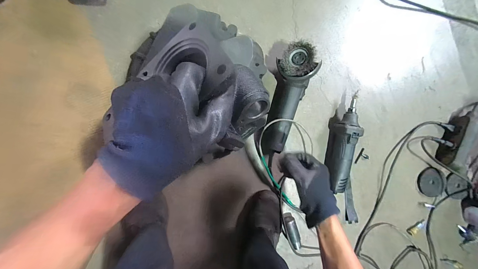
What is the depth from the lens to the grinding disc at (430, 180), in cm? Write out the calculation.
Edge pixels: (430, 166), (430, 197)
Physical size across the view ≈ 10.2 cm
Size in the image = 197 - 166 = 31 px
Focal length ≈ 200 px
Distance = focal length * physical size / size in the image = 200 * 10.2 / 31 = 65.8 cm
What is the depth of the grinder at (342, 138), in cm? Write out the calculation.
Edge pixels: (353, 96), (341, 193)
Physical size across the view ≈ 28.6 cm
Size in the image = sqrt((353 - 341)^2 + (193 - 96)^2) = 98 px
Distance = focal length * physical size / size in the image = 200 * 28.6 / 98 = 58.4 cm
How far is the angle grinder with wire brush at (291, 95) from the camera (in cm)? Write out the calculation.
Edge pixels: (309, 42), (261, 149)
Physical size across the view ≈ 31.5 cm
Size in the image = sqrt((309 - 261)^2 + (149 - 42)^2) = 117 px
Distance = focal length * physical size / size in the image = 200 * 31.5 / 117 = 53.8 cm
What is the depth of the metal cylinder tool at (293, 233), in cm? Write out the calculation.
Edge pixels: (286, 212), (297, 250)
Physical size across the view ≈ 11.8 cm
Size in the image = sqrt((297 - 286)^2 + (250 - 212)^2) = 40 px
Distance = focal length * physical size / size in the image = 200 * 11.8 / 40 = 59.0 cm
